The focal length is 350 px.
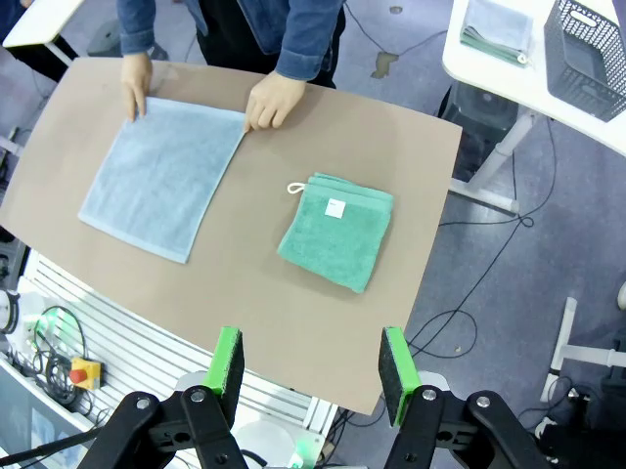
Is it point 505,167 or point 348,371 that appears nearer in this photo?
point 348,371

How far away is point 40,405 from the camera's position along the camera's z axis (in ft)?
2.400

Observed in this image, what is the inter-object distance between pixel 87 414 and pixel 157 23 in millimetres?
2452

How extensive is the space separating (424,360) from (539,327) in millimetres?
578

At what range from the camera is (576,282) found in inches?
54.75

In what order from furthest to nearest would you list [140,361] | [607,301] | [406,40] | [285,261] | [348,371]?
[406,40] → [607,301] → [140,361] → [285,261] → [348,371]

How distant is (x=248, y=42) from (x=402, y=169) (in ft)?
1.525

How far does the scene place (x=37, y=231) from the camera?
755 millimetres

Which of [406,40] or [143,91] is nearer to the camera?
[143,91]

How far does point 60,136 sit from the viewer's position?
811 millimetres

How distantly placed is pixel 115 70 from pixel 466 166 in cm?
145.5

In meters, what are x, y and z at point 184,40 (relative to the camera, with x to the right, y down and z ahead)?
(-0.846, -1.304, 1.941)

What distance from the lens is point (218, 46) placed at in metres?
0.756

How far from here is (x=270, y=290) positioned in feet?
2.142

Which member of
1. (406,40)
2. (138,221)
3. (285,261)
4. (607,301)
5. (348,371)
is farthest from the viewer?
(406,40)

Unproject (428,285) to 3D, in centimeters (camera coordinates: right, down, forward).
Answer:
(50.2, 19.7, 149.4)

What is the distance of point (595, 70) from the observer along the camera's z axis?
677 mm

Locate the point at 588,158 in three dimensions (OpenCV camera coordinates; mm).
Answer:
(1504, -452, 1495)

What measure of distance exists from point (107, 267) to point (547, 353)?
5.734ft

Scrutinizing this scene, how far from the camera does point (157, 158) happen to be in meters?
0.741

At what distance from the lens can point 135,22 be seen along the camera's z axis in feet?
2.066

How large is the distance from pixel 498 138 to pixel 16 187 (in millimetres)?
1711
